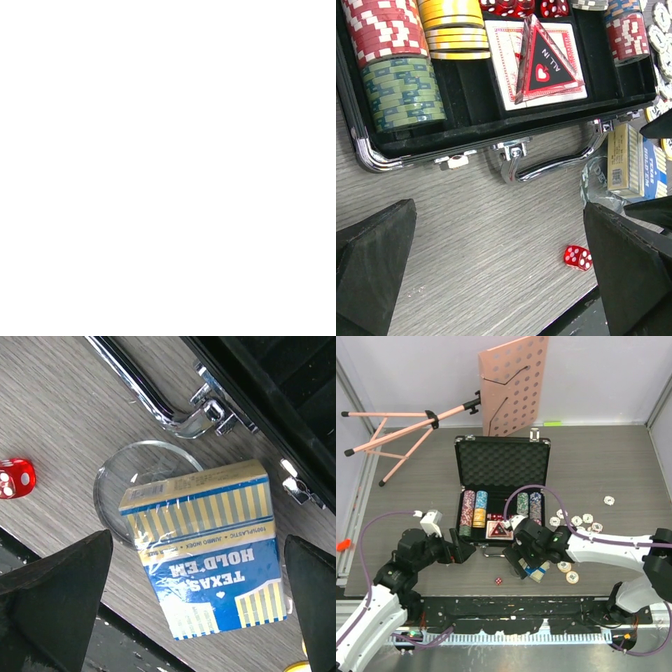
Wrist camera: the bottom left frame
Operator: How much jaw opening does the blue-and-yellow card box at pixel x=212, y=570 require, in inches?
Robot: 2.5 in
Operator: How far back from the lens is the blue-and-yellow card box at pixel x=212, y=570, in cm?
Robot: 14.8 cm
